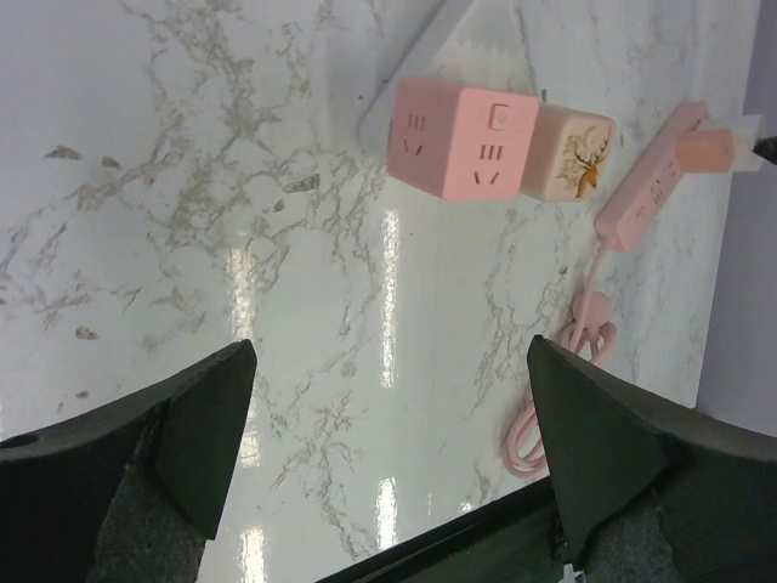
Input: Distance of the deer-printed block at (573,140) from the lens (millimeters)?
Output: around 295 mm
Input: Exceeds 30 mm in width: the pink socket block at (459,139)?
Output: yes
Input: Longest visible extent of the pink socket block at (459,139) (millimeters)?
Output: around 81 mm
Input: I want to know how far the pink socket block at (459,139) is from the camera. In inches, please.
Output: around 9.7 in
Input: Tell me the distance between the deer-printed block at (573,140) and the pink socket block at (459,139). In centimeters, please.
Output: around 9.3 cm
